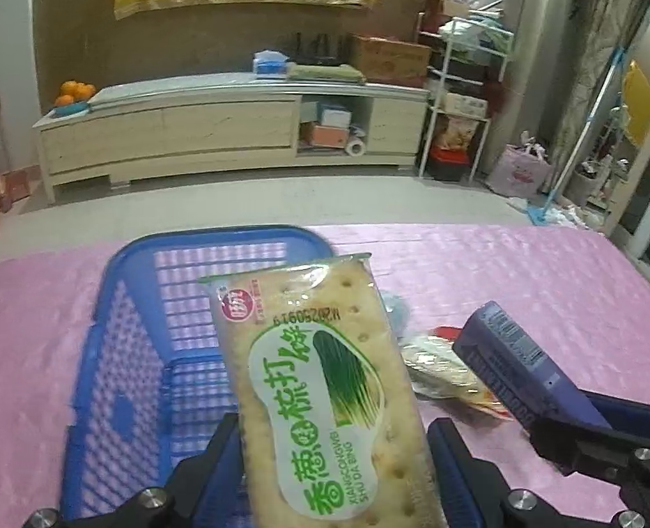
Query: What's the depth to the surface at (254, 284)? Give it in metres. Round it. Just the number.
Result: 0.13
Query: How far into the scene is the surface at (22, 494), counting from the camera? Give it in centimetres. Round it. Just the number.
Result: 21
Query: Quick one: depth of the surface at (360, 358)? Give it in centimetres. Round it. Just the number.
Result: 12
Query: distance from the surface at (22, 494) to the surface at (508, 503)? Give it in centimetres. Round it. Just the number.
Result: 36
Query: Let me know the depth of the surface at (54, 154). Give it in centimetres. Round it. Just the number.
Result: 130
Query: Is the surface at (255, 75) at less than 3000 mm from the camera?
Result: yes
